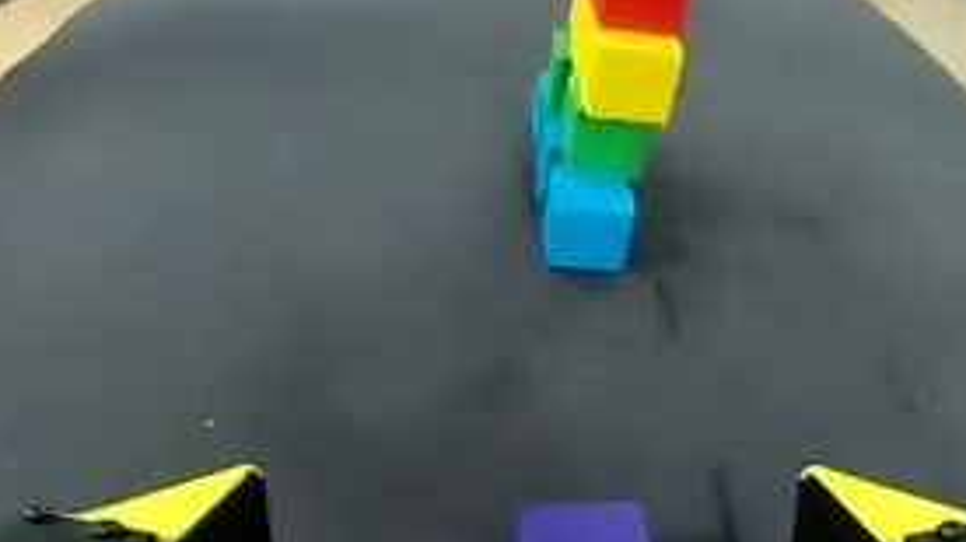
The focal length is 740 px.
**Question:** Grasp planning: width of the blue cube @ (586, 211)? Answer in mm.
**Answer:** roughly 34 mm

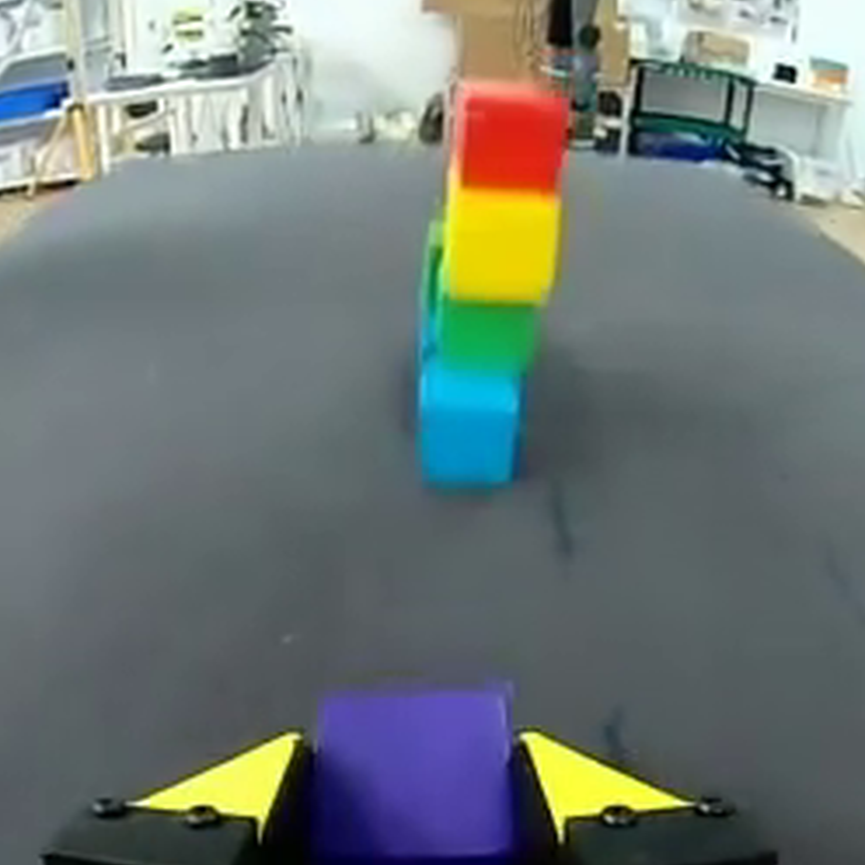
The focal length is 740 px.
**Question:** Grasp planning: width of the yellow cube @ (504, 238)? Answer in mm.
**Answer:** roughly 33 mm

